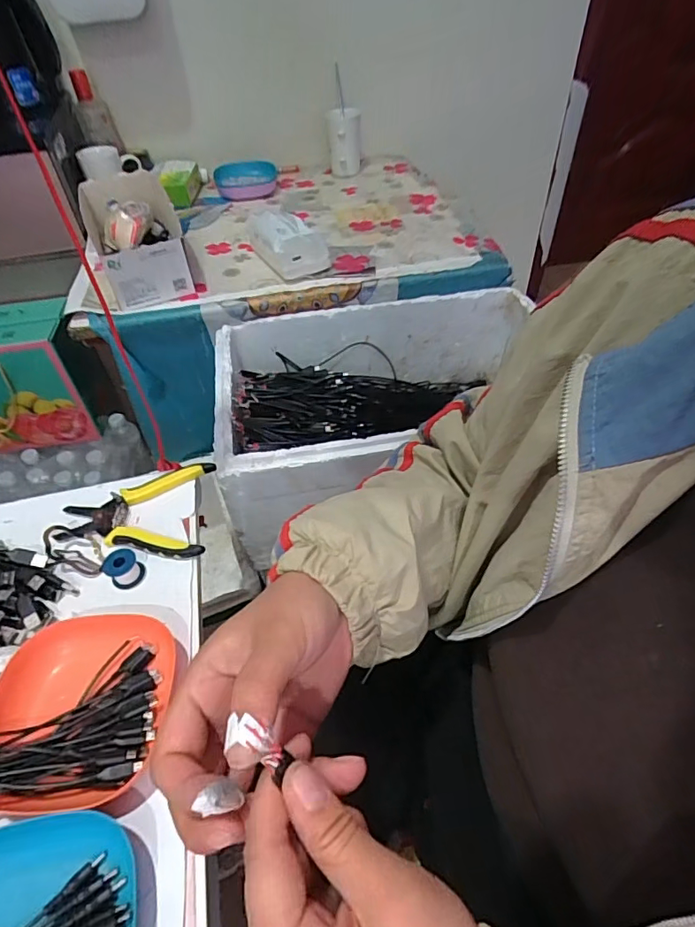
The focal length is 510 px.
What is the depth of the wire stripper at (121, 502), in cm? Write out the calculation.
Opposite edges: (54, 530), (203, 550)
Real span: about 15.9 cm
Apparent span = sqrt((203 - 54)^2 + (550 - 530)^2) = 150 px
Distance from the camera = focal length * real span / apparent span = 510 * 15.9 / 150 = 54.1 cm
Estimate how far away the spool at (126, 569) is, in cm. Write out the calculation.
Opposite edges: (109, 553), (139, 584)
Real span: about 4.2 cm
Apparent span = sqrt((139 - 109)^2 + (584 - 553)^2) = 43 px
Distance from the camera = focal length * real span / apparent span = 510 * 4.2 / 43 = 49.8 cm
